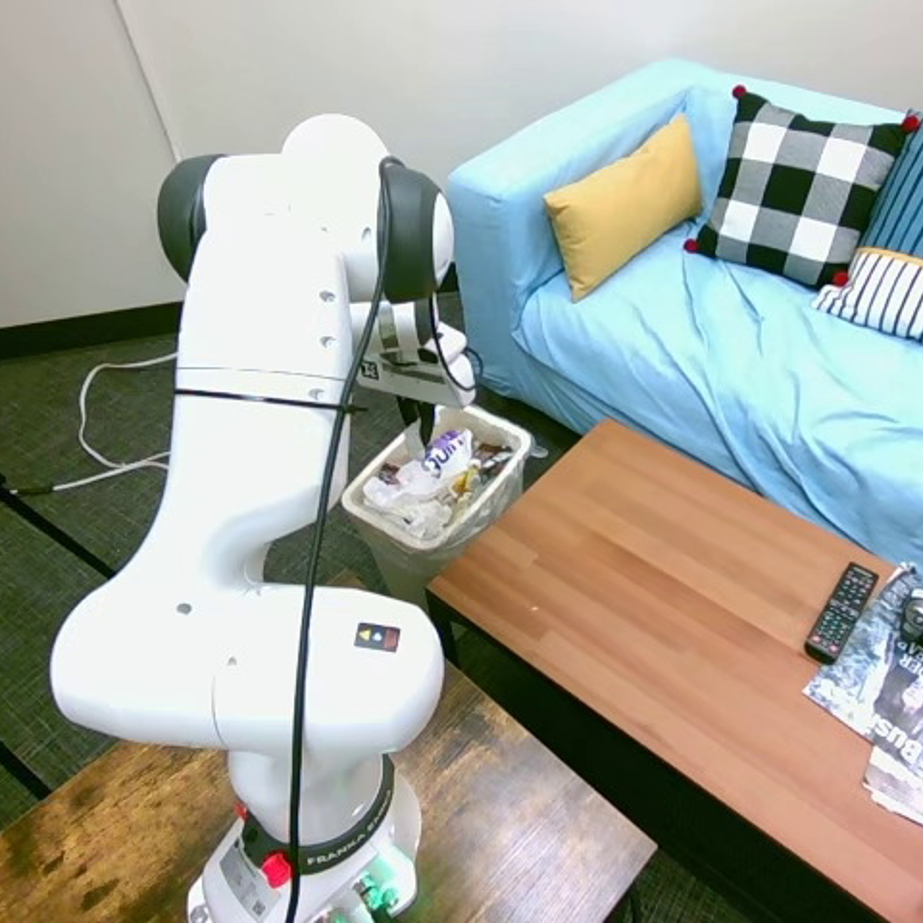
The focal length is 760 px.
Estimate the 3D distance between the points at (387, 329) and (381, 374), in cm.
21.0
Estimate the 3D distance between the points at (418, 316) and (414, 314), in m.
0.005
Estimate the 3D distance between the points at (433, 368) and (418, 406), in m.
0.10
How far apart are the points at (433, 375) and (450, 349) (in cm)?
5.8
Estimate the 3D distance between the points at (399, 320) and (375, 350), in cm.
5.6
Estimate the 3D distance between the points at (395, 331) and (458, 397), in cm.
17.7
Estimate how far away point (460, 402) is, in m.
1.11
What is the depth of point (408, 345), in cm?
97.7
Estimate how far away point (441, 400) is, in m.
1.13
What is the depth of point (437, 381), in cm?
111.4
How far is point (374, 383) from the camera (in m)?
1.18
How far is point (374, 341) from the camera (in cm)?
96.0
